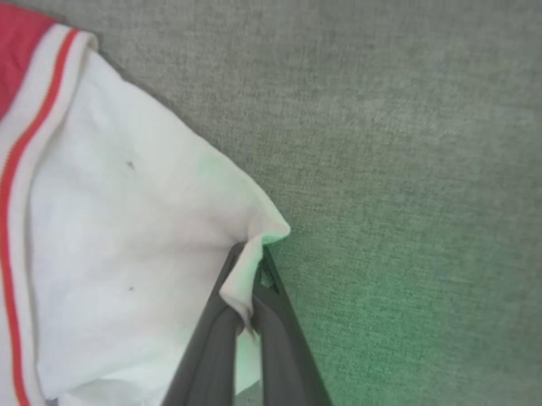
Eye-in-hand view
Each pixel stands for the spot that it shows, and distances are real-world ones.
The straight-line distance between the spot at pixel x=440, y=25 and the spot at pixel x=381, y=35 is 0.7 inches.
The estimated depth of the spot at pixel x=129, y=323 from the camera is 3.6 inches.
As far as I can tell, the spot at pixel x=381, y=35 is 3.3 inches from the camera.
